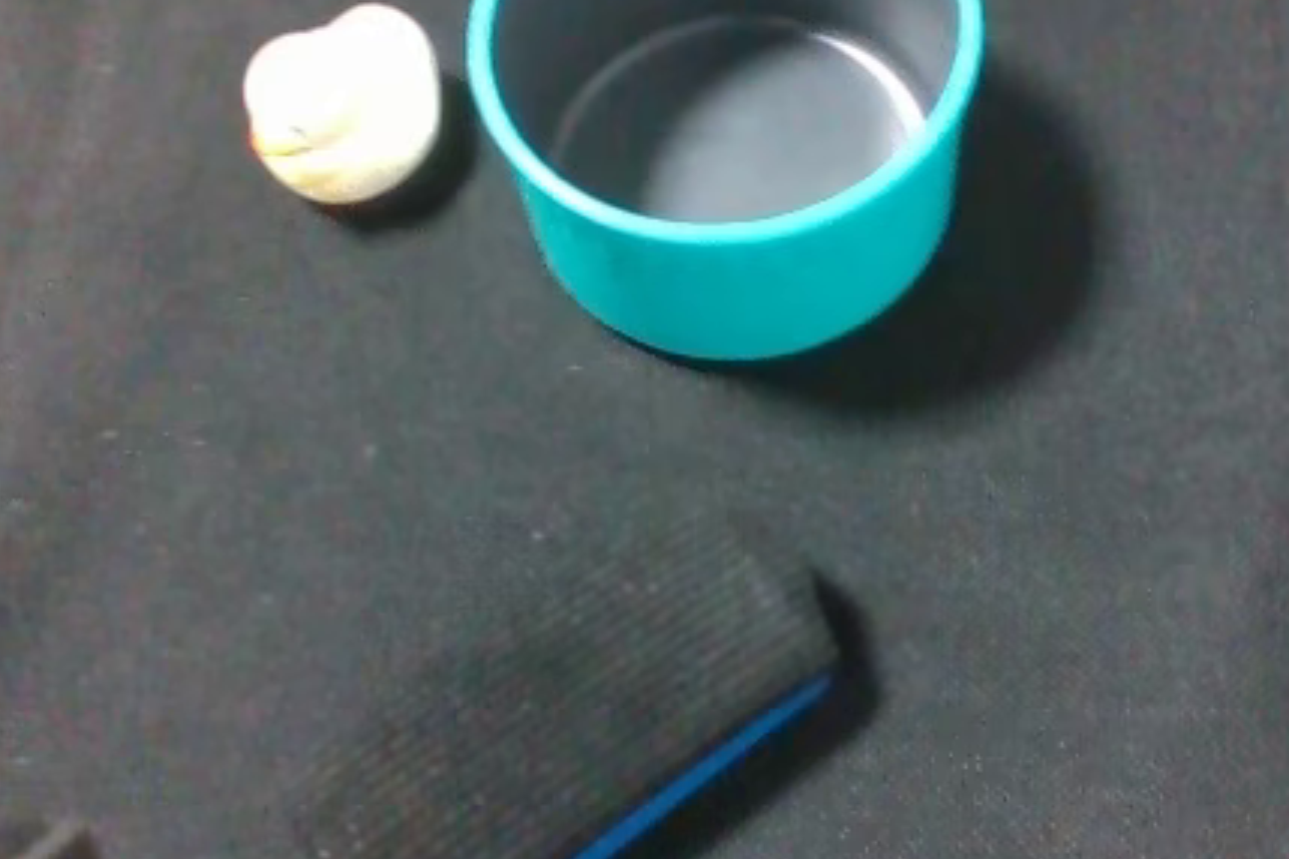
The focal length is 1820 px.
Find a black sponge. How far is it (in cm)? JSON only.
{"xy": [668, 641], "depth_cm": 37.7}
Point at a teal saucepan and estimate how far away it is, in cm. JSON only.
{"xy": [728, 46], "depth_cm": 47.5}
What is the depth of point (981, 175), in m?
0.455
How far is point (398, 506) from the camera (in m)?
0.425
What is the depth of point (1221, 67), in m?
0.464
